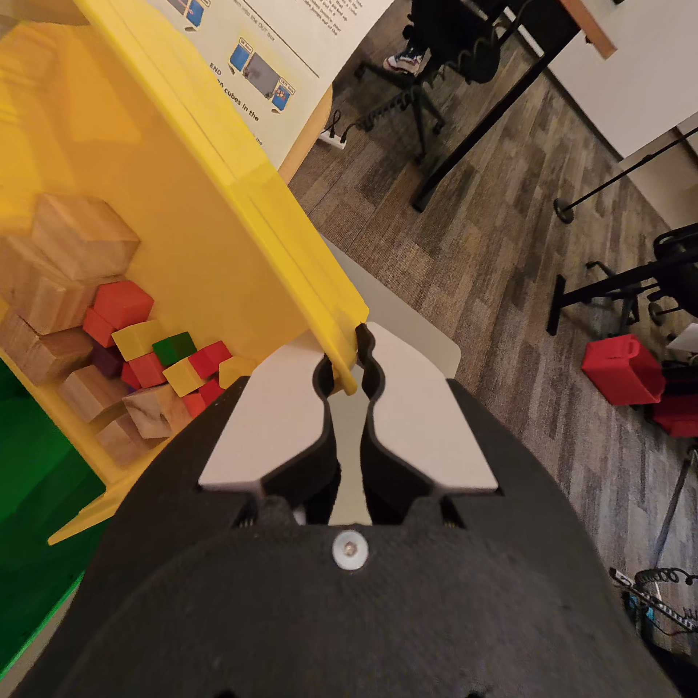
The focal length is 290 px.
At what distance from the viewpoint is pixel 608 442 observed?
2066mm

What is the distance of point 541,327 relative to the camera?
2.04 m

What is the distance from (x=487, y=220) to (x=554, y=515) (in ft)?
7.91

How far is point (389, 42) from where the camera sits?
6.745 feet

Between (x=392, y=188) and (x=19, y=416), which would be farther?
(x=392, y=188)

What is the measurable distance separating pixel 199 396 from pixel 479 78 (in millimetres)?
1973

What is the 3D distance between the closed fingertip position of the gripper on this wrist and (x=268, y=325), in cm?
8.6

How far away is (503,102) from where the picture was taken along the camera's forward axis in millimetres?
1393

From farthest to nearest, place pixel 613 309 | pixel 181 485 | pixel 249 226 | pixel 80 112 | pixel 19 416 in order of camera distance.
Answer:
pixel 613 309, pixel 19 416, pixel 80 112, pixel 249 226, pixel 181 485

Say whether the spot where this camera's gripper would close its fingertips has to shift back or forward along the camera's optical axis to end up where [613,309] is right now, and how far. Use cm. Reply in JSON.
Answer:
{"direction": "forward", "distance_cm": 241.9}

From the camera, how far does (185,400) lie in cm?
23.2

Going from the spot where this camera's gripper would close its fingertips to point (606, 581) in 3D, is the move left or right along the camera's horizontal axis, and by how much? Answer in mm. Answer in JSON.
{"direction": "right", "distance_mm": 43}

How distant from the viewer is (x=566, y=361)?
2.08 metres

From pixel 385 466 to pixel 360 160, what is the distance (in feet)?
6.39

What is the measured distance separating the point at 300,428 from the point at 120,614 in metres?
0.04

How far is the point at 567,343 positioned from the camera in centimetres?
213.3

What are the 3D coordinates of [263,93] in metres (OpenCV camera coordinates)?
(-0.079, -0.236, 0.270)

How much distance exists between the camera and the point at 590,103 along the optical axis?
122.78 inches

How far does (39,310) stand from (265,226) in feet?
0.72

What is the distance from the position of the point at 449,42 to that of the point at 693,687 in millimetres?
2564

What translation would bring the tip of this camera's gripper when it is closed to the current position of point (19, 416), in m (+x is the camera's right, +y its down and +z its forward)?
(-0.395, 0.091, 0.206)

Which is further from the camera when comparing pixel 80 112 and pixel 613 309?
pixel 613 309

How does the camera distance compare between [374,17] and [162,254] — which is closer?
[162,254]

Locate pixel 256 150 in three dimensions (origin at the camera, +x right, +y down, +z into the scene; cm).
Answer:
(-4.3, -9.2, 13.6)

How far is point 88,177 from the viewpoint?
0.20m

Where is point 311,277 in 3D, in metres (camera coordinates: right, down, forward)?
(-0.016, -0.029, 0.120)

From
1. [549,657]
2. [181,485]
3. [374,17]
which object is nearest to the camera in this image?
[549,657]
